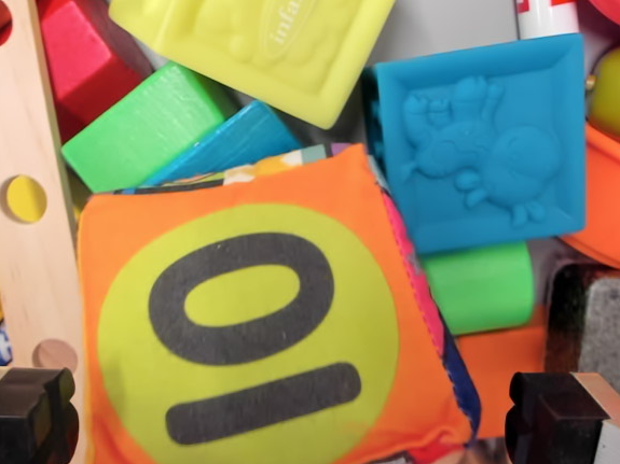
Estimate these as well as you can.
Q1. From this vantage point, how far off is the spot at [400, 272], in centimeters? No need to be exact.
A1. Somewhere near 12 centimeters.

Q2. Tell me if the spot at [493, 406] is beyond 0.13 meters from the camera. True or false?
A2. true

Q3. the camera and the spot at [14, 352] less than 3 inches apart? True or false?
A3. false

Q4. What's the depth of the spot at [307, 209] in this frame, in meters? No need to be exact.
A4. I'd say 0.13 meters.

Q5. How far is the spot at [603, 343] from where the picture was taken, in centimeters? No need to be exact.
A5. Close to 17 centimeters.

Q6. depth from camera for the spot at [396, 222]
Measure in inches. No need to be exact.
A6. It's about 5 inches away.

